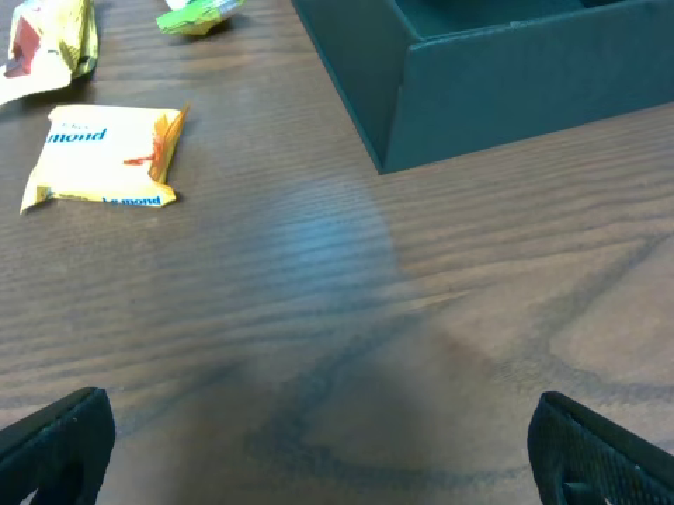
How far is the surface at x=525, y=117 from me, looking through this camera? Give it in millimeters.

I'd estimate 240 millimeters.

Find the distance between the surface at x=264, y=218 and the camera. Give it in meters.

That's 0.227 meters.

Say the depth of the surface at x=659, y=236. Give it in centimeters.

It's roughly 23.3 centimeters from the lens.

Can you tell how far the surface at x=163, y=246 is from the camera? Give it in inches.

I'd say 8.5 inches.

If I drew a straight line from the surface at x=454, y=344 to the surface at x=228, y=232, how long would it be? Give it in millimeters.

Straight line: 117 millimeters.

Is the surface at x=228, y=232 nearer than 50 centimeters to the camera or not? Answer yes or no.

Yes

